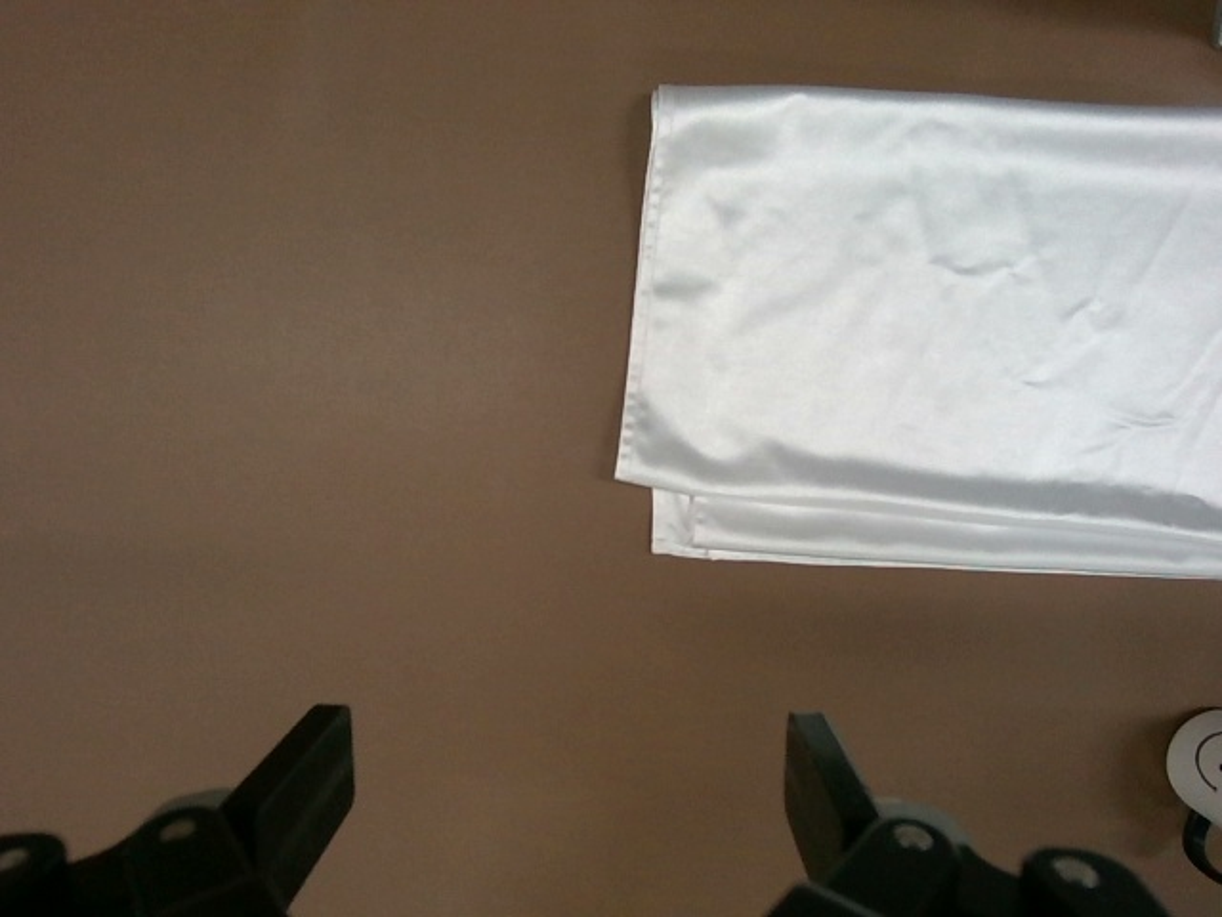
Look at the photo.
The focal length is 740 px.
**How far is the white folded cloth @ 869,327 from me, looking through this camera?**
57.3 cm.

